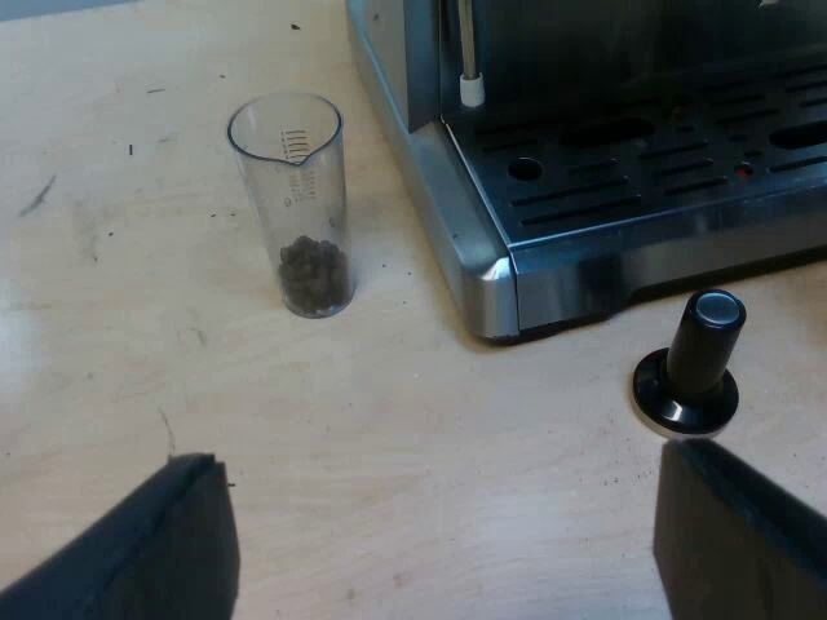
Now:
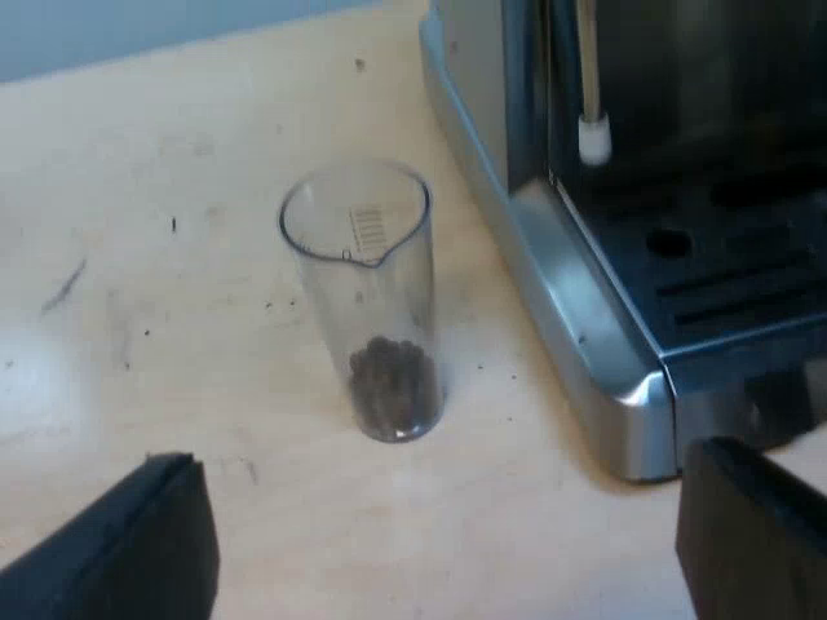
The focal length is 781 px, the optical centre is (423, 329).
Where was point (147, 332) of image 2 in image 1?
[111, 234]
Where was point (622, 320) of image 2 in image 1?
[484, 222]
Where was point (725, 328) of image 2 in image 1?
[557, 229]
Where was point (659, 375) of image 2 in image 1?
[506, 259]
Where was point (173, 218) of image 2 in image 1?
[130, 145]
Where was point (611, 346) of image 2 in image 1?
[476, 240]
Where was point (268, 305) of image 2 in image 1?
[212, 216]
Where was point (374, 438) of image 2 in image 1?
[298, 315]
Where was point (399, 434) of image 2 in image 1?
[318, 312]
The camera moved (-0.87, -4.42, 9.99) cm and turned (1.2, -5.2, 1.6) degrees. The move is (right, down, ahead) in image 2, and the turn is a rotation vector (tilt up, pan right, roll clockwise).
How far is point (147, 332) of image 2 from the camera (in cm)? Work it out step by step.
Same point in image 1: (111, 234)
Lens distortion: small
Corrected for the turn = (111, 234) rotated by (-1.2, 5.2, -1.6) degrees = (189, 261)
Disparity in y = 261 − 332 = -71 px
Pixels from centre = 261 − 329 = -68 px
Depth = (focal length × move down − pixels from centre × move ahead) ÷ disparity = (781 × (-4.42) − (-68) × 9.99) ÷ (-71) = (-3452.02 − (-679.32)) ÷ (-71) = -2772.7 ÷ (-71) = 39.1 cm
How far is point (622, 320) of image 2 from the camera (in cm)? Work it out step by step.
Same point in image 1: (484, 222)
Lens distortion: small
Corrected for the turn = (484, 222) rotated by (-1.2, 5.2, -1.6) degrees = (553, 235)
Disparity in y = 235 − 320 = -85 px
Pixels from centre = 235 − 329 = -94 px
Depth = (focal length × move down − pixels from centre × move ahead) ÷ disparity = (781 × (-4.42) − (-94) × 9.99) ÷ (-85) = (-3452.02 − (-939.06)) ÷ (-85) = -2512.96 ÷ (-85) = 29.6 cm
